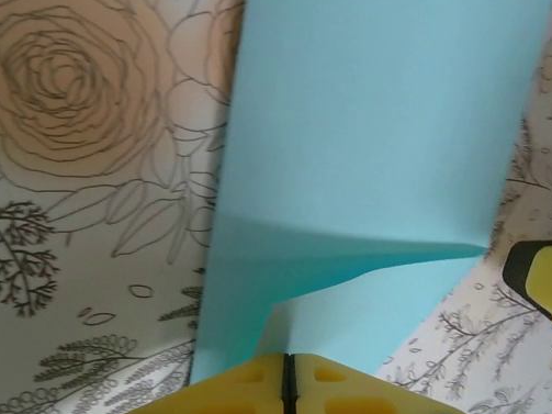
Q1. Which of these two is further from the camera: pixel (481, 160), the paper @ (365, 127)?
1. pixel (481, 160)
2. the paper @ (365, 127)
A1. 1. pixel (481, 160)

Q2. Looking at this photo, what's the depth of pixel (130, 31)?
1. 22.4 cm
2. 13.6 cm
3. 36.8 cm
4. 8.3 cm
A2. 4. 8.3 cm

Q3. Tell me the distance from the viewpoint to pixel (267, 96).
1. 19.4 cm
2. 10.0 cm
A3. 2. 10.0 cm

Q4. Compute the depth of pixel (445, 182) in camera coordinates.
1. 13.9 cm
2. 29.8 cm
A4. 1. 13.9 cm

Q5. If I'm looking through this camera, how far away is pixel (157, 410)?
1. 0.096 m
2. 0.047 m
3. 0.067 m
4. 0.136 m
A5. 3. 0.067 m

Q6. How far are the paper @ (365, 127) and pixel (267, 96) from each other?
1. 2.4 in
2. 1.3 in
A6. 2. 1.3 in

